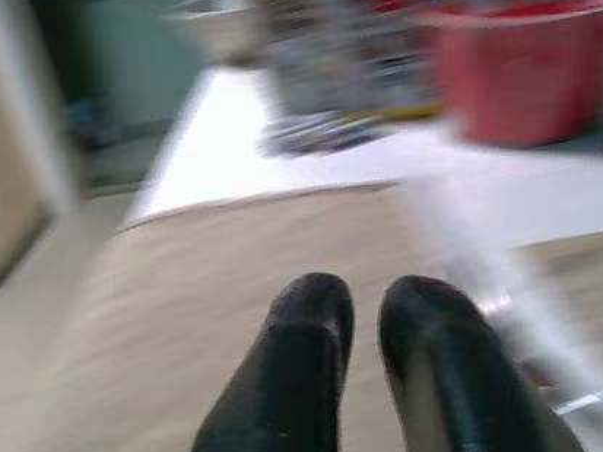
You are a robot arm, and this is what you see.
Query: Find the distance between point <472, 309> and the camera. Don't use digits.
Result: eighty-five millimetres
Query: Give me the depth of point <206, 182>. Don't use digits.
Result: four hundred millimetres
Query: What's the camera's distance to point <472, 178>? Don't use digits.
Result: three hundred forty-eight millimetres
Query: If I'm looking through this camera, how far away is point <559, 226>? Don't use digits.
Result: two hundred eighty-seven millimetres
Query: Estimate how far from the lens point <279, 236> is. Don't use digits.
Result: three hundred eighteen millimetres
